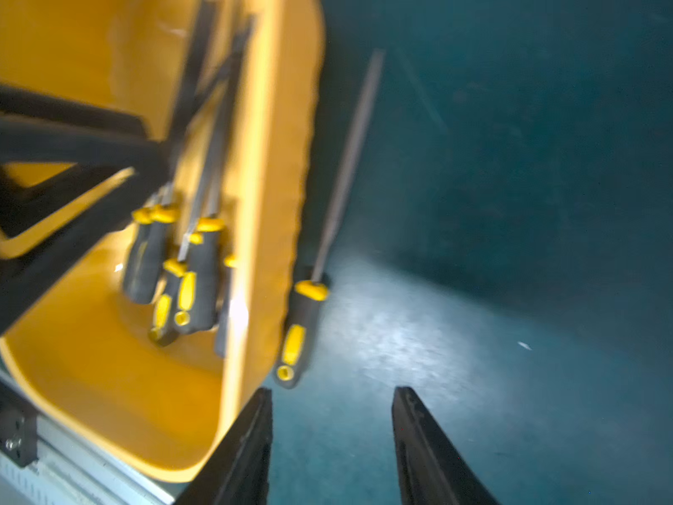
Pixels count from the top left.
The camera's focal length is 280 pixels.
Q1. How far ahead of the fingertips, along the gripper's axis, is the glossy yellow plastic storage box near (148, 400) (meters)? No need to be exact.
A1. 0.04

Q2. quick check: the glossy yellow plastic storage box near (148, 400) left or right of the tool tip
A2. left

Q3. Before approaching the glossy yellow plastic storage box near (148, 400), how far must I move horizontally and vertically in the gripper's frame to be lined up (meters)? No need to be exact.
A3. 0.10 left, 0.05 down

